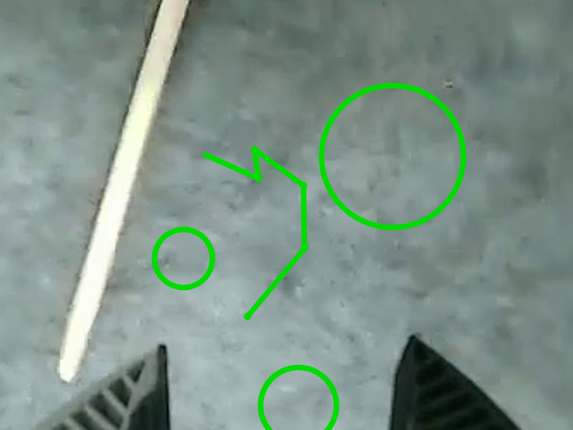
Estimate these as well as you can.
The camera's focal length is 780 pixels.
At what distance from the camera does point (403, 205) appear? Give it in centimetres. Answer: ~18.8 centimeters
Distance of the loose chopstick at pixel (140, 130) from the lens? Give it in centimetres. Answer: ~19.1 centimeters
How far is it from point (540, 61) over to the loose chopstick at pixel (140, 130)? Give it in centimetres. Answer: ~9.4 centimeters
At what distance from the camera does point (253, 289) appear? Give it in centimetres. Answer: ~19.3 centimeters
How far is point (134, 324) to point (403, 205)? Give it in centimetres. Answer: ~7.5 centimeters
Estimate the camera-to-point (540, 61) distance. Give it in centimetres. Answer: ~17.7 centimeters
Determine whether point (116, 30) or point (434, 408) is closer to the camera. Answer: point (434, 408)
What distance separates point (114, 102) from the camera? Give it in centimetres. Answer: ~19.1 centimeters
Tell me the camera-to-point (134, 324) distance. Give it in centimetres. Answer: ~19.9 centimeters
